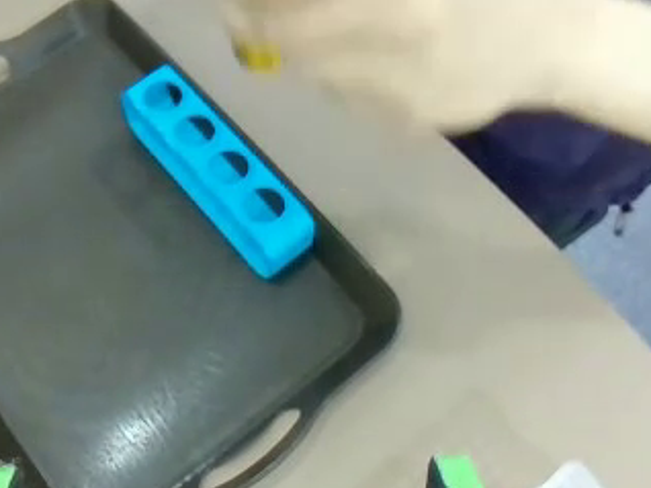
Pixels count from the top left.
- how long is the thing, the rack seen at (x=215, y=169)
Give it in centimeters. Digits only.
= 17.8
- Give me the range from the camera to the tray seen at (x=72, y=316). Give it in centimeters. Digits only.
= 53.7
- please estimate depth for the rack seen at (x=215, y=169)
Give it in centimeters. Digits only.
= 50.7
